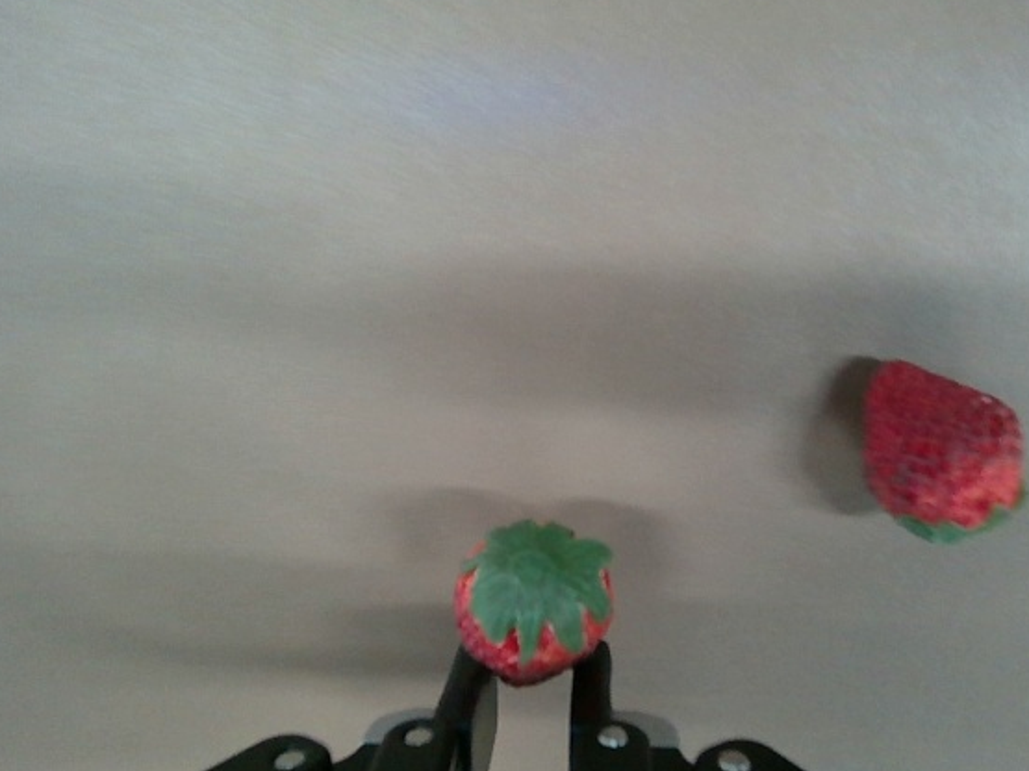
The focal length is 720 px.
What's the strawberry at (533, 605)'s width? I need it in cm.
about 3.2 cm
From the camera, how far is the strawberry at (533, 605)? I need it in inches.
about 5.5 in
